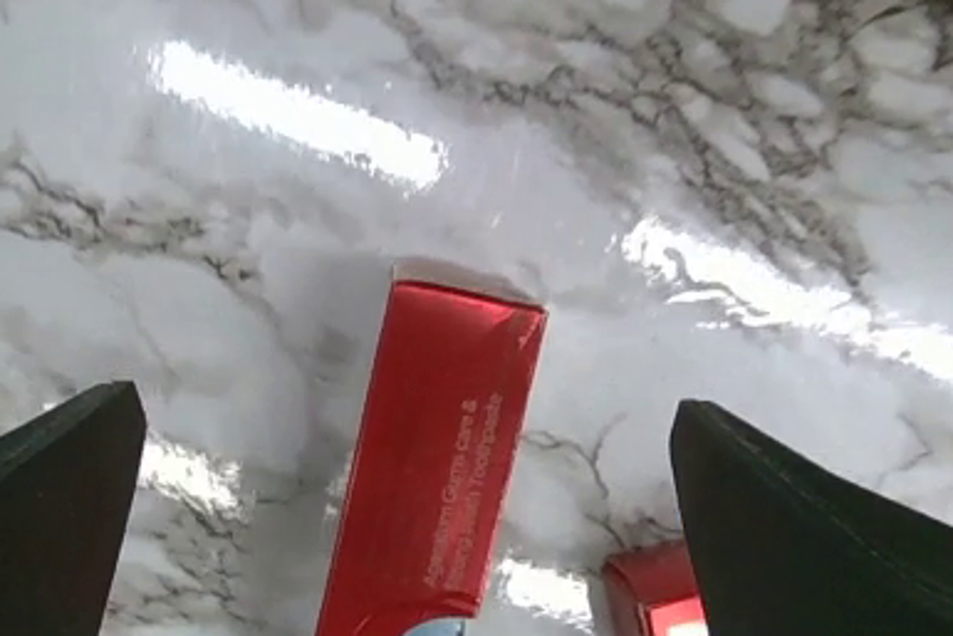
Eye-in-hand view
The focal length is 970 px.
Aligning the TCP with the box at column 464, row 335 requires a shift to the right.
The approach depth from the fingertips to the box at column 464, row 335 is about 7 cm.
